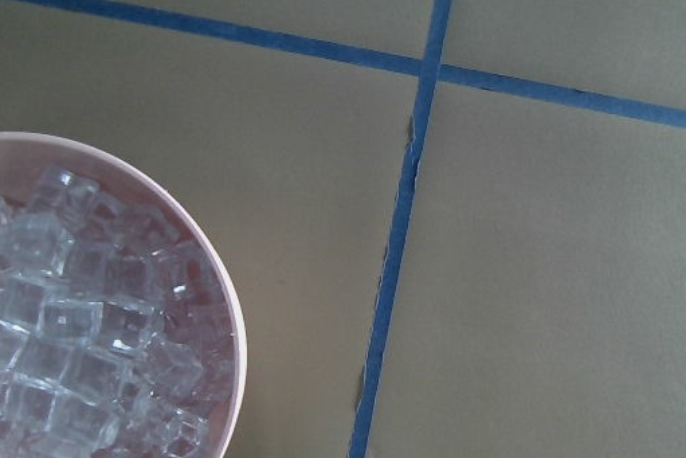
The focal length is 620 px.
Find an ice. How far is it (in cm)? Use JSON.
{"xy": [36, 245], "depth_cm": 30.5}
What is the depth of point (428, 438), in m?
0.373
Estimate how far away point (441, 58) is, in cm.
36.8
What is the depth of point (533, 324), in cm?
37.3
